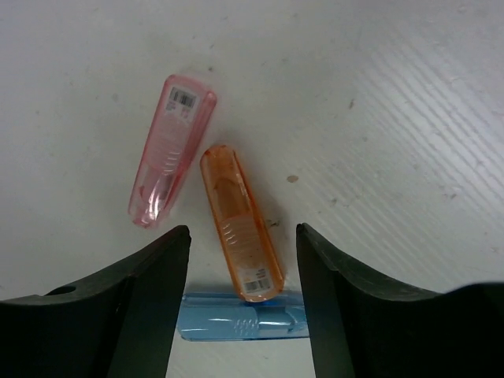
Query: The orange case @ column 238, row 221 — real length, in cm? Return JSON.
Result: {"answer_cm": 8.5}
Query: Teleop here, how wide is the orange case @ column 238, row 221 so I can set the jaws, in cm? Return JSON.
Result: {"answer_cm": 2.4}
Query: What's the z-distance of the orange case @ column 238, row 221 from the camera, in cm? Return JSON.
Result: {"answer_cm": 15.7}
